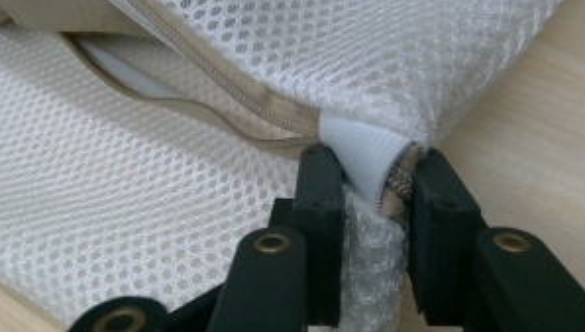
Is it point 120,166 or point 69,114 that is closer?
point 120,166

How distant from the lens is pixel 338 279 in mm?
77

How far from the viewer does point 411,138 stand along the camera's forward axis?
0.288 feet

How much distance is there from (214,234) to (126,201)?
0.111ft

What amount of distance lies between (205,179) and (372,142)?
0.058m

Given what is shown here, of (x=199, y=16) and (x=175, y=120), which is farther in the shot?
(x=175, y=120)

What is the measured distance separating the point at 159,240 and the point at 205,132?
0.041m

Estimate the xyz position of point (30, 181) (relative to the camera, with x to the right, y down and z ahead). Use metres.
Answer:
(-0.085, 0.005, 0.147)

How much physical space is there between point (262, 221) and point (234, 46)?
4.4 cm

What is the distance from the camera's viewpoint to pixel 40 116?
0.547 ft

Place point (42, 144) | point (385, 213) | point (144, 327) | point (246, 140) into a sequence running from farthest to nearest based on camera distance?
point (42, 144), point (246, 140), point (385, 213), point (144, 327)

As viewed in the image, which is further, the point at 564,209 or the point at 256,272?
the point at 564,209

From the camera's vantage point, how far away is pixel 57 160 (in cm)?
15.2

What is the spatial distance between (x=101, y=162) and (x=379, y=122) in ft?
0.327

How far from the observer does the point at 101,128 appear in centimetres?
15.5

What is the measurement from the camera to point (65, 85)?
17.1cm

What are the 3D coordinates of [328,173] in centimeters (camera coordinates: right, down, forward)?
(0.8, 0.2, 8.7)

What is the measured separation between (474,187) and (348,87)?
61 millimetres

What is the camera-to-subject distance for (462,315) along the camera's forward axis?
75 mm

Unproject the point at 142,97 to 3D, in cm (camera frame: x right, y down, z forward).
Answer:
(-5.2, -2.4, 15.4)

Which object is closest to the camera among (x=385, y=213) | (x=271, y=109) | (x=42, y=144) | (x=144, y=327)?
(x=144, y=327)

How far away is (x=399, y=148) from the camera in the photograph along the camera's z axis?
8.7 centimetres

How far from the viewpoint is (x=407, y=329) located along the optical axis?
111mm
